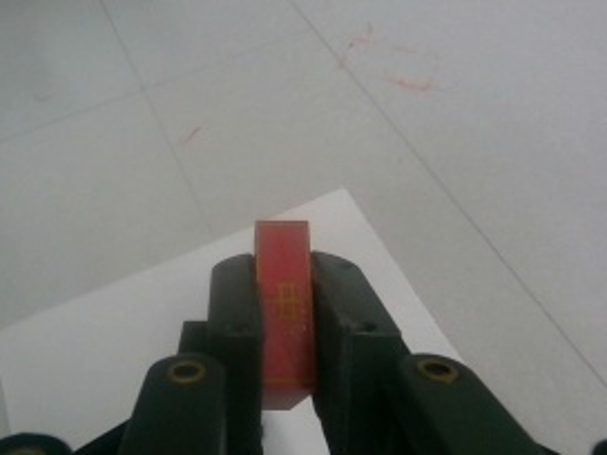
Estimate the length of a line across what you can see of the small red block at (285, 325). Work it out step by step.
Real size ≈ 3.9 cm
Opposite edges: (281, 220), (289, 408)
Size in the image = √((289 − 281)² + (408 − 220)²) = 188 px
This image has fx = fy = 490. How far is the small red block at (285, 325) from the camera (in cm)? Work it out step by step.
Depth = focal length × real size / size in the image = 490 × 3.9 / 188 = 10.2 cm
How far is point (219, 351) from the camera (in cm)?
7.7
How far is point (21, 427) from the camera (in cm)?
16.2
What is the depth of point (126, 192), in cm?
20.6
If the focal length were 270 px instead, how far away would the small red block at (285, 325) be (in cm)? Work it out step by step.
Depth = focal length × real size / size in the image = 270 × 3.9 / 188 = 5.6 cm
